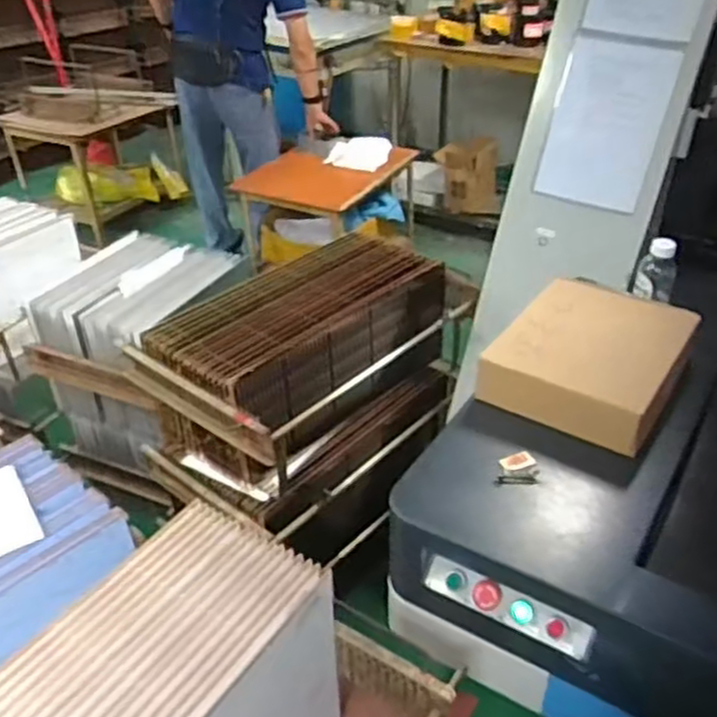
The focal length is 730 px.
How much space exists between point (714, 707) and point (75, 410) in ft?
5.460

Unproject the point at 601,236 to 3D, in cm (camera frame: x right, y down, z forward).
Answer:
(51.5, -25.6, 153.1)

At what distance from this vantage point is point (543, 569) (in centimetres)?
91.0

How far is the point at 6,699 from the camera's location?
2.386 ft

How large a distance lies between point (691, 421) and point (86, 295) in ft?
4.565

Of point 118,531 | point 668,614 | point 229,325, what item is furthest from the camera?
point 229,325

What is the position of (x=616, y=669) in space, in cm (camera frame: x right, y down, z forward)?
(33.0, 39.8, 88.4)

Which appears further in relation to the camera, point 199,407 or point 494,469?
point 199,407

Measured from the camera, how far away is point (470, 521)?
0.986 m

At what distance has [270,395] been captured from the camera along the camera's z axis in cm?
137.4

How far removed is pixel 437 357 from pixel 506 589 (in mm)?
855

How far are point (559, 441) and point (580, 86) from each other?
0.844 m

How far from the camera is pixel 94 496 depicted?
134.3 cm

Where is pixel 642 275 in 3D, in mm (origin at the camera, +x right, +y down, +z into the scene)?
(543, -157, 1371)

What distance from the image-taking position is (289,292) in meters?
1.537

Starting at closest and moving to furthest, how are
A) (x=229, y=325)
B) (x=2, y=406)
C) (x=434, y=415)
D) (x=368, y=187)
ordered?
(x=229, y=325), (x=434, y=415), (x=2, y=406), (x=368, y=187)

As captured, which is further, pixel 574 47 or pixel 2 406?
pixel 2 406

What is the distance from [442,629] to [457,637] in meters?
0.026

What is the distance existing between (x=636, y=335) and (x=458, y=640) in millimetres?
597

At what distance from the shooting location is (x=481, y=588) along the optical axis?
0.969 m

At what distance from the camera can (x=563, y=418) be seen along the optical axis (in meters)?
1.112

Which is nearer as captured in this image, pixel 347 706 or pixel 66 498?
pixel 347 706

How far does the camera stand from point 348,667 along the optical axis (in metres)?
0.922
